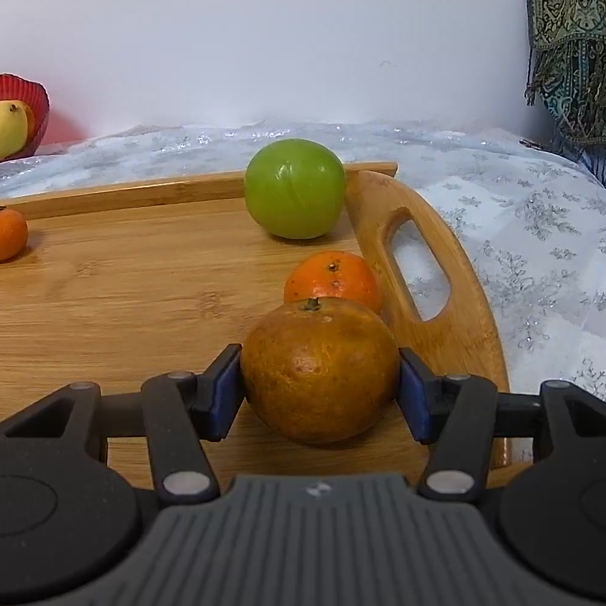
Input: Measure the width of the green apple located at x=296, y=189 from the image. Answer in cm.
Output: 5.8 centimetres
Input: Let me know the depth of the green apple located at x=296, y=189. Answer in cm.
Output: 24.2 centimetres
